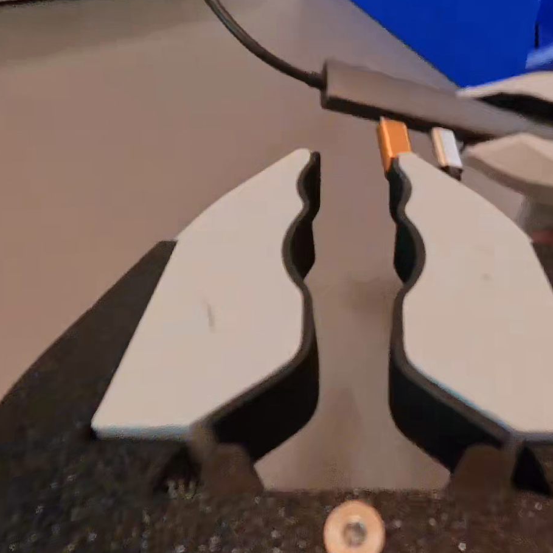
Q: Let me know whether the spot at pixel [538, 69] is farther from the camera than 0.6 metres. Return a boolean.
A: False
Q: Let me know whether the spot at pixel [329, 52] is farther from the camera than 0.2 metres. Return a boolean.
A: True
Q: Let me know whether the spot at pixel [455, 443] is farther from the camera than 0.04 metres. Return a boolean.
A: True
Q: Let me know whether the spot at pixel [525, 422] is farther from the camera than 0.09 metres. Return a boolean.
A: False
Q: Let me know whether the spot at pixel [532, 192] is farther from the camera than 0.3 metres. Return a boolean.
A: False
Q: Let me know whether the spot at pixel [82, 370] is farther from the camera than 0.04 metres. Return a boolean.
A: True
